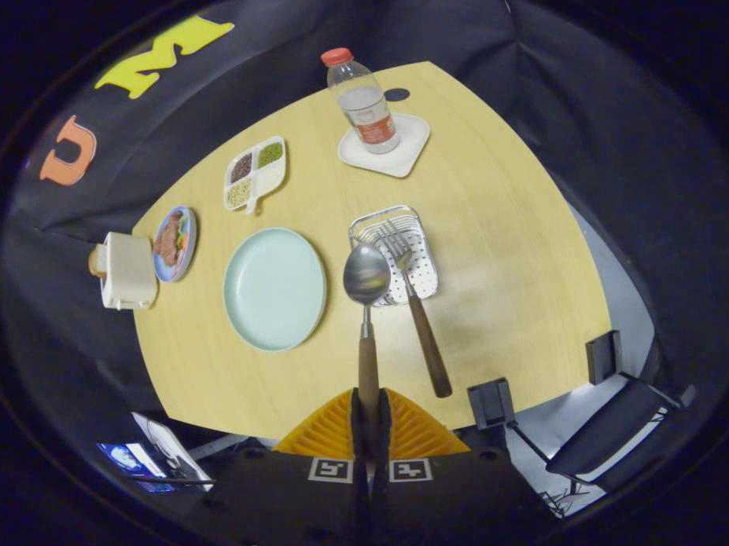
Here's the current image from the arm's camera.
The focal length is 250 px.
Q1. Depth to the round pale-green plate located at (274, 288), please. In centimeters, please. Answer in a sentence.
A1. From the lens, the round pale-green plate located at (274, 288) is about 38.8 centimeters away.

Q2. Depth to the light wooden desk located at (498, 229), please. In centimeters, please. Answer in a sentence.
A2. From the lens, the light wooden desk located at (498, 229) is about 29.7 centimeters away.

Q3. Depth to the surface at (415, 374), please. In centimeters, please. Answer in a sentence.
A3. From the lens, the surface at (415, 374) is about 30.5 centimeters away.

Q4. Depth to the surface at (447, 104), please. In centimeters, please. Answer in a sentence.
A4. From the lens, the surface at (447, 104) is about 34.4 centimeters away.

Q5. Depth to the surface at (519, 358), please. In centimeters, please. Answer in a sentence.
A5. From the lens, the surface at (519, 358) is about 26.3 centimeters away.

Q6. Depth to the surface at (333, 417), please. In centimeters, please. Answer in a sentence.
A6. From the lens, the surface at (333, 417) is about 10.0 centimeters away.

